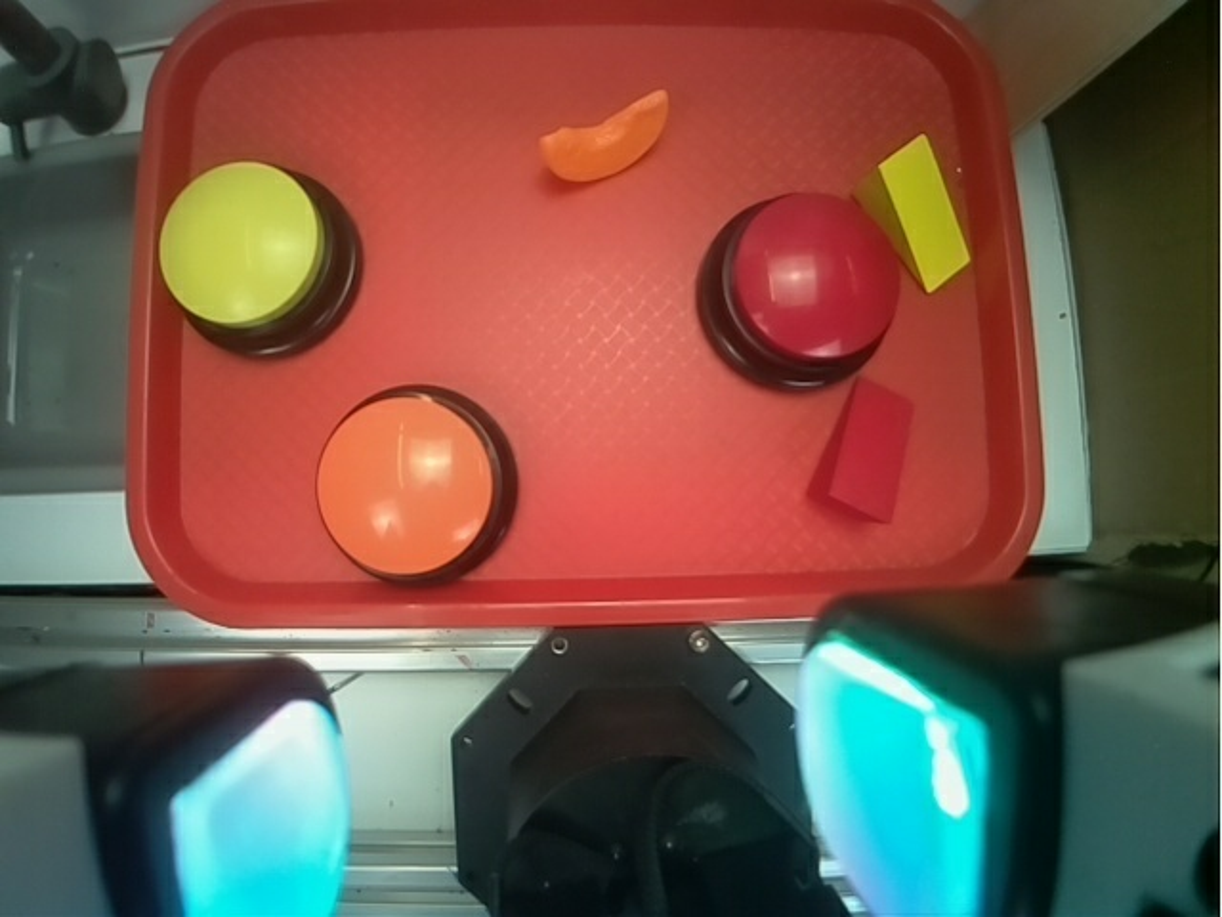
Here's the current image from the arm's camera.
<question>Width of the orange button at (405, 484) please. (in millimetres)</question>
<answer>71 millimetres</answer>
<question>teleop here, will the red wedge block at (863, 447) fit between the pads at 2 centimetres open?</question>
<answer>Nope</answer>
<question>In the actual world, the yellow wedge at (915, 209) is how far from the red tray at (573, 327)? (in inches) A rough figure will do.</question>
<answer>7 inches</answer>
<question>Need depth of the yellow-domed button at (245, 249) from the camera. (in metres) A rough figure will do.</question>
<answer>0.26 metres</answer>
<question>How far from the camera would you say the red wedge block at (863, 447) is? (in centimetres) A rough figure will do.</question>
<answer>28 centimetres</answer>
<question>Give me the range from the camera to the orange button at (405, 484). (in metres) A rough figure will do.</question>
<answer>0.25 metres</answer>
